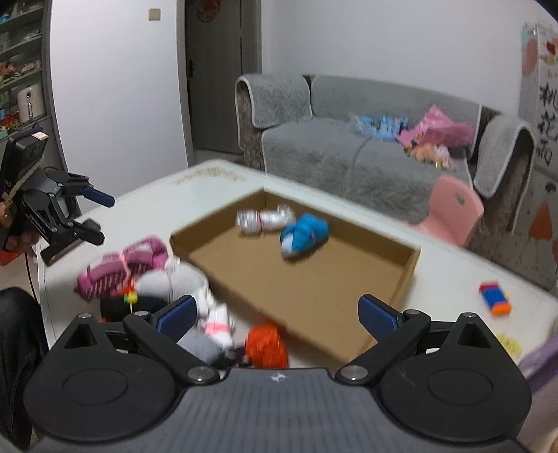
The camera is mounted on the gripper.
Q: I want to know how far point (300, 291) is from the camera. Tell me briefly.
A: About 13.9 in from the camera.
Q: I want to know how far point (120, 70) is from the camera. Tell me briefly.
A: About 41.8 in from the camera.
Q: I want to know how far point (200, 65) is from the camera. Tell me briefly.
A: About 80.8 in from the camera.
Q: I want to know how far point (314, 204) is from the camera. Tell me briefly.
A: About 22.0 in from the camera.
